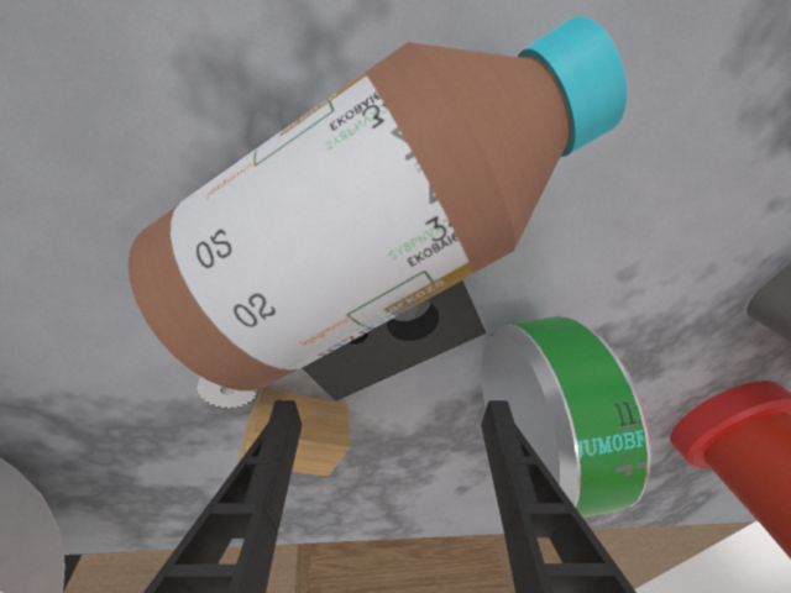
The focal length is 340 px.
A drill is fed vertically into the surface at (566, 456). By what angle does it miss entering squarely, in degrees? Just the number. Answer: 55
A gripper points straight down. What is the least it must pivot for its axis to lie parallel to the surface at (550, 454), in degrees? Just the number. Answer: 0
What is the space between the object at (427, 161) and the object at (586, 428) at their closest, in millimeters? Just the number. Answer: 48
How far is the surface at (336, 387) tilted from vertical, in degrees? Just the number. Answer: 90
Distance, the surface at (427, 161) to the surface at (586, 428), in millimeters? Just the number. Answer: 106
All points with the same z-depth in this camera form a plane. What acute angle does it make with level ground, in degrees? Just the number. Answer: 36
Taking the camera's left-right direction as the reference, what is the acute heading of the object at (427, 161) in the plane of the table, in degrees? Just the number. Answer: 30
